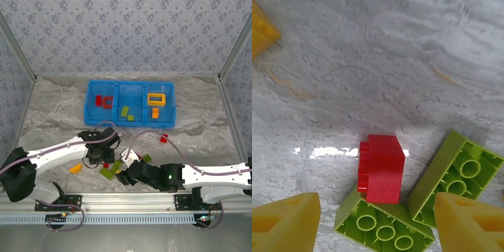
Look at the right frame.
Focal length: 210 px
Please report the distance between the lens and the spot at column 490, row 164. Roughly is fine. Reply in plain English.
About 0.13 metres.
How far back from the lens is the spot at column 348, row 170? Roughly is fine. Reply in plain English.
0.15 metres.
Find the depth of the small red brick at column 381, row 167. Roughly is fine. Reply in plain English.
0.11 metres from the camera.
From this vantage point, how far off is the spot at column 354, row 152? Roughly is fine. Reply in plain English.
Roughly 0.14 metres.
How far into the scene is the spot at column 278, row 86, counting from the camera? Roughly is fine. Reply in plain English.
Roughly 0.12 metres from the viewpoint.
